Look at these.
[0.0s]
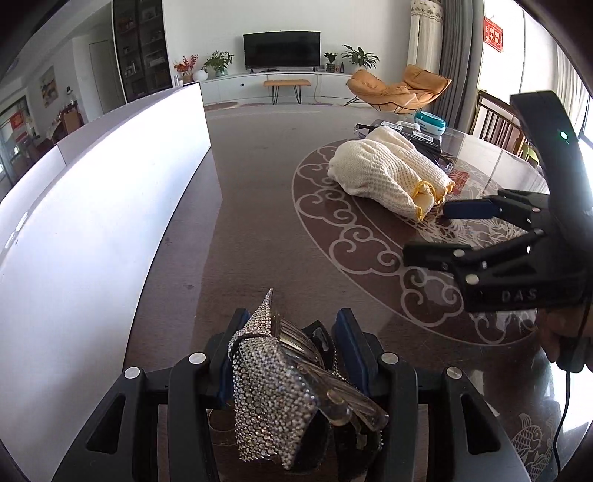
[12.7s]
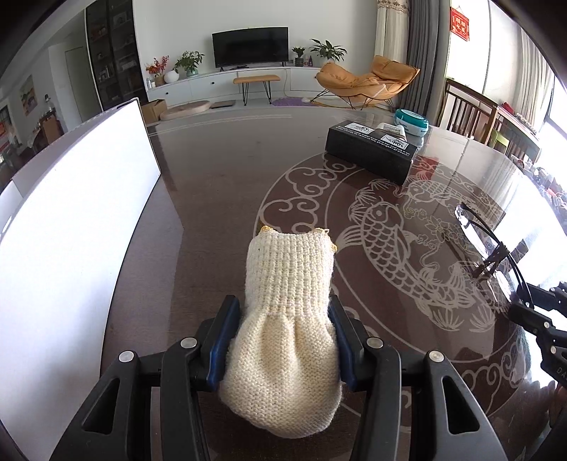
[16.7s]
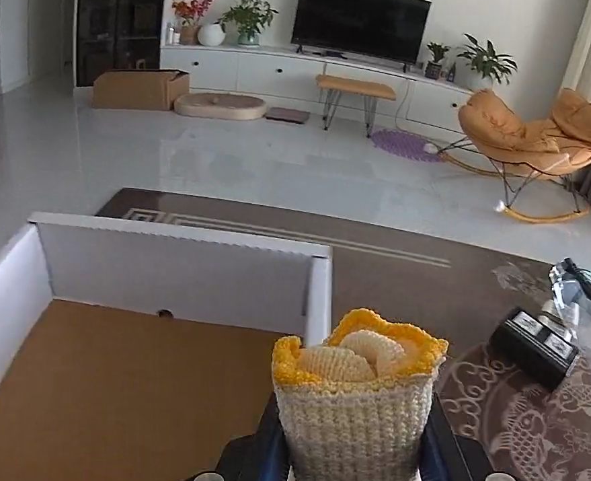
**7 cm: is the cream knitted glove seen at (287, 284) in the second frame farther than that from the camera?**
Yes

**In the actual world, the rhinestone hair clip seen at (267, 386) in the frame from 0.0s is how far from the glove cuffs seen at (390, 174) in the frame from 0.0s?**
17.1 cm

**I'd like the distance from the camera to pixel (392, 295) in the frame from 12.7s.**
12.5 cm

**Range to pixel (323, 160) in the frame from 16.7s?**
221.1 cm

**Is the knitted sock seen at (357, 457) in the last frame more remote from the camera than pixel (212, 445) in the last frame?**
No

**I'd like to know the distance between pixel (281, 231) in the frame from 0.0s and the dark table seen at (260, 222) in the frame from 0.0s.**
2.0 cm

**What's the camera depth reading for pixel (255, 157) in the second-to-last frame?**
23.6 cm

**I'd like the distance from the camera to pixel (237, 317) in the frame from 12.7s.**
9.4 cm

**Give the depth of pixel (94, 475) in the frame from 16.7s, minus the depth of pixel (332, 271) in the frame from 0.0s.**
12.2 cm

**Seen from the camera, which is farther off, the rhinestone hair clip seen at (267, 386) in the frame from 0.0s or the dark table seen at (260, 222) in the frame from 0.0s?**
The dark table

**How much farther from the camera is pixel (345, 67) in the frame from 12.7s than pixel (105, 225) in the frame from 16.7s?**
152.3 cm

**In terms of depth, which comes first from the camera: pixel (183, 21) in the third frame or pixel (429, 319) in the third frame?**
Pixel (429, 319) in the third frame

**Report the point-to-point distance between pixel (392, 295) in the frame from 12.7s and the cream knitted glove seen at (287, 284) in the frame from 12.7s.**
7.7 cm

